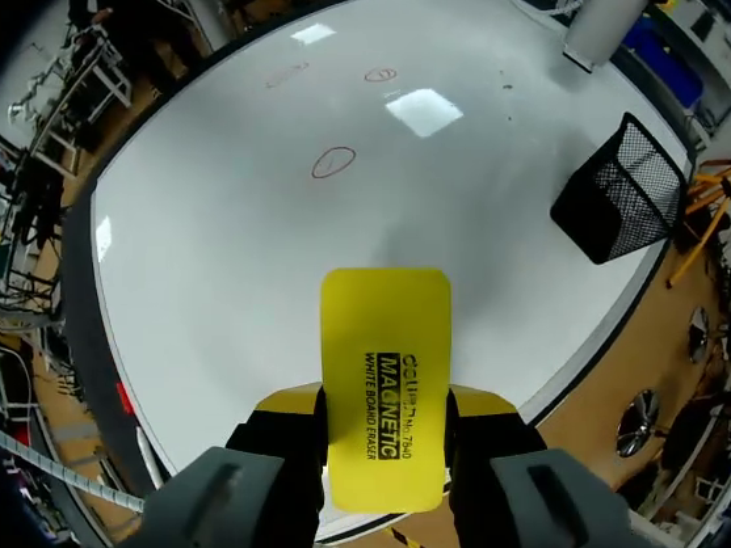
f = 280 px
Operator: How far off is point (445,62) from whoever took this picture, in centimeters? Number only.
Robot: 24.2
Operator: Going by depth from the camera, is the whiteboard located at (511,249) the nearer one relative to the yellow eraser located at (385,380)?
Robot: no
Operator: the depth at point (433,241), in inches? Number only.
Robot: 8.1
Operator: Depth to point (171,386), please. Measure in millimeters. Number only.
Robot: 208
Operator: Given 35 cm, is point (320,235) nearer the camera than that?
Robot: yes
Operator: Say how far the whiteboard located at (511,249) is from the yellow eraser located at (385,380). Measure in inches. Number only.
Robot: 6.2
